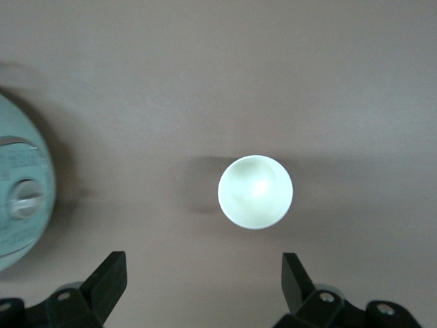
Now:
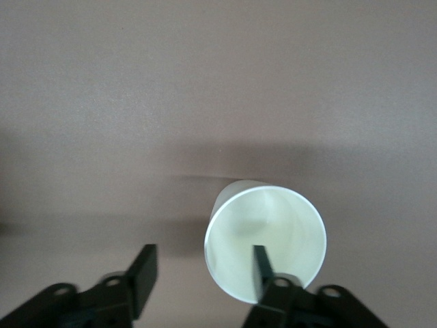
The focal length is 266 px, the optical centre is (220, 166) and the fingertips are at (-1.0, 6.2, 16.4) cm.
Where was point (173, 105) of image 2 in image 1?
[197, 109]
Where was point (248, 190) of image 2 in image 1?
[245, 157]
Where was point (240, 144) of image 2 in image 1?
[242, 134]
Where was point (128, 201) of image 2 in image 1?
[167, 174]
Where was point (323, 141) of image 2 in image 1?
[302, 131]
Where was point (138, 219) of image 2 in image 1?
[173, 187]
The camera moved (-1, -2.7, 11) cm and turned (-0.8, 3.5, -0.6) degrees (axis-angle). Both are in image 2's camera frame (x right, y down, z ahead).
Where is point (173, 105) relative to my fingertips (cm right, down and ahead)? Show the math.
Same point in image 1: (197, 109)
Lens distortion: small
Corrected for the turn = (197, 109) rotated by (0.8, -3.5, 0.6) degrees = (181, 104)
Disparity in x = 181 - 173 = 8 px, too small to triangulate
Estimated depth ≈ 22.9 cm
Right of the camera = (x - centre x) × depth / focal length = (173 - 220) × 22.9 / 266 = -4.0 cm
Down from the camera = (y - centre y) × depth / focal length = (105 - 166) × 22.9 / 266 = -5.3 cm
From the fingertips = (right, down, depth) - fingertips = (-4.0, -5.3, 22.9) - (-1.0, 6.2, 16.4) = (-3.0, -11.5, 6.5) cm
Would the fingertips close on that exact spot? no
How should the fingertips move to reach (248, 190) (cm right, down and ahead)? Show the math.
Same point in image 1: (245, 157)
Lens distortion: small
Corrected for the turn = (245, 157) rotated by (0.8, -3.5, 0.6) degrees = (229, 153)
Disparity in y = 153 - 190 = -37 px
Pixels from centre = 153 - 166 = -13 px
Depth = (focal length × move down - pixels from centre × move ahead) / disparity = (266 × (-2.7) - (-13) × 11) / (-37) = (-718.2 - (-143)) / (-37) = -575.2 / (-37) = 15.5 cm
Right of the camera = (x - centre x) × depth / focal length = (248 - 220) × 15.5 / 266 = 1.6 cm
Down from the camera = (y - centre y) × depth / focal length = (190 - 166) × 15.5 / 266 = 1.4 cm
From the fingertips = (right, down, depth) - fingertips = (1.6, 1.4, 15.5) - (-1.0, 6.2, 16.4) = (2.6, -4.8, -0.9) cm
Would the fingertips close on that exact spot? no
